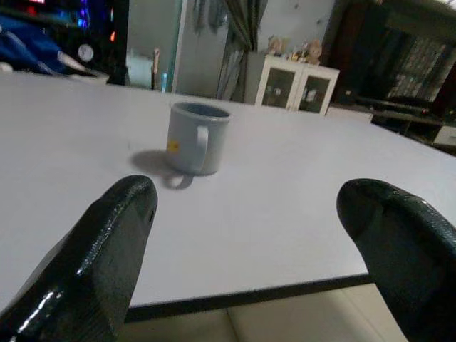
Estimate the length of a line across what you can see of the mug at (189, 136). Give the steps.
Real size: about 7.2 cm
Edge pixels: (167, 131), (223, 145)
Apparent size = sqrt((223 - 167)^2 + (145 - 131)^2) = 58 px
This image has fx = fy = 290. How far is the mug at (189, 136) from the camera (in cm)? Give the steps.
Distance = focal length * real size / apparent size = 290 * 7.2 / 58 = 36.0 cm
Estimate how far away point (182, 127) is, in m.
0.346
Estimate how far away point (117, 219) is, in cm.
7.0
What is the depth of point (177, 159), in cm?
36.5
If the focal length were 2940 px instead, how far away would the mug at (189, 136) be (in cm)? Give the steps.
Distance = focal length * real size / apparent size = 2940 * 7.2 / 58 = 365.0 cm
